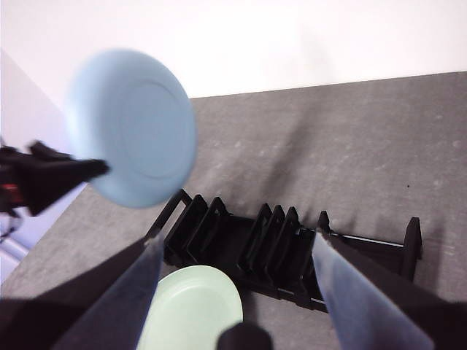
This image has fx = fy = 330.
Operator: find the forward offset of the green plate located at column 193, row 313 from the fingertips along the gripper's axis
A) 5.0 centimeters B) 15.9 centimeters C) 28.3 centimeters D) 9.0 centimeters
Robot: C) 28.3 centimeters
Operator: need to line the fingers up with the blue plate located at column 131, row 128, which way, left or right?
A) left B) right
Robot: A) left
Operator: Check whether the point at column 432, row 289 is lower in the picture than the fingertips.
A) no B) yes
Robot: B) yes
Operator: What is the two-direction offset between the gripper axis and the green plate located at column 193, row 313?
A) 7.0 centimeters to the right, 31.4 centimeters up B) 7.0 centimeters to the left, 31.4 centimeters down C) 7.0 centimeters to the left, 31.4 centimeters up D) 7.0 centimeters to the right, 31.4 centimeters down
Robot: B) 7.0 centimeters to the left, 31.4 centimeters down
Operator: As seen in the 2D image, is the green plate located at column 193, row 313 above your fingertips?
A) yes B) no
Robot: B) no
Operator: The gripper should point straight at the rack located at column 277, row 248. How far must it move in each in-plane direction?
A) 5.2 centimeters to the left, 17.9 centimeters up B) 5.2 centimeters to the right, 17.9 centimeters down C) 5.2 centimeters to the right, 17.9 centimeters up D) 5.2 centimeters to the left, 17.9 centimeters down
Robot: B) 5.2 centimeters to the right, 17.9 centimeters down
